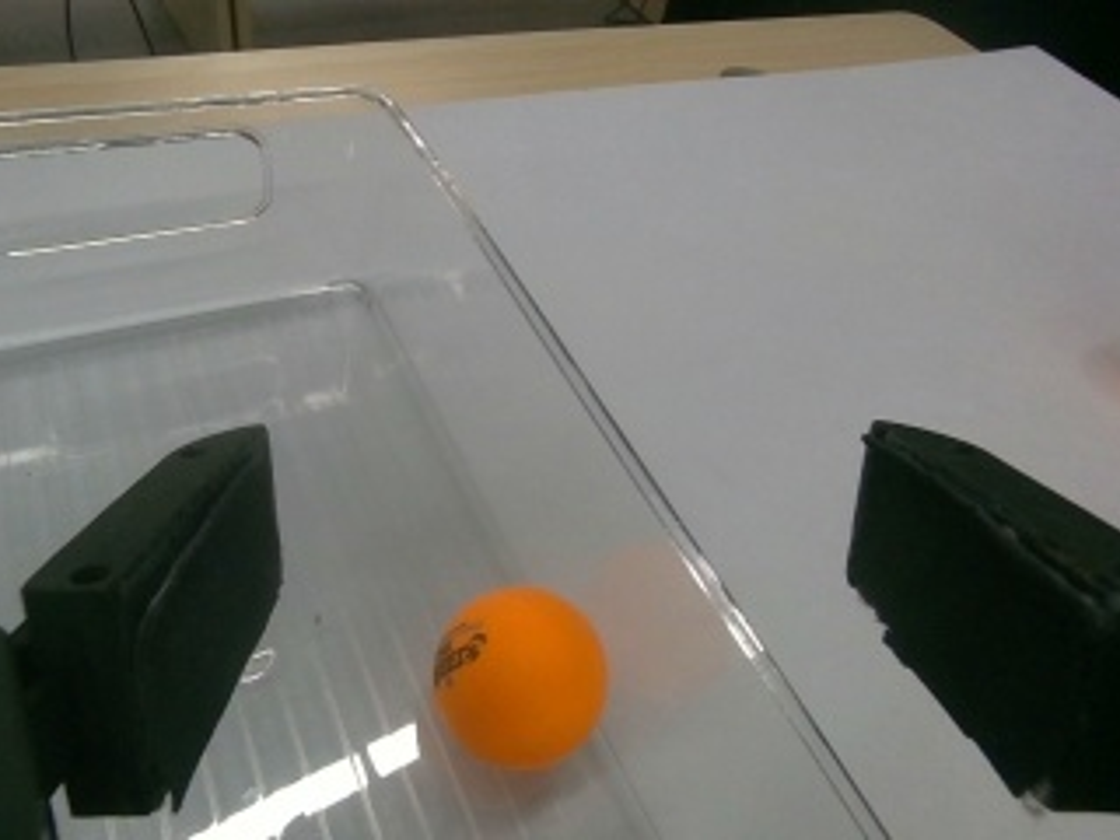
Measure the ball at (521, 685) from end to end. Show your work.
True size ≈ 4.0 cm
Edge pixels: (521, 586), (521, 768)
Size in pixels = 768 - 586 = 182 px
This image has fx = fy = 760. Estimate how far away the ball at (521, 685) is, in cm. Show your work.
Distance from the camera = focal length · true size / size in pixels = 760 · 4.0 / 182 = 16.7 cm
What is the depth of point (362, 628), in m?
0.205
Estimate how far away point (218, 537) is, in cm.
7.9
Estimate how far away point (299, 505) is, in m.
0.225
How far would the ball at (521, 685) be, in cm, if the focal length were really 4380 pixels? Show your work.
Distance from the camera = focal length · true size / size in pixels = 4380 · 4.0 / 182 = 96.3 cm
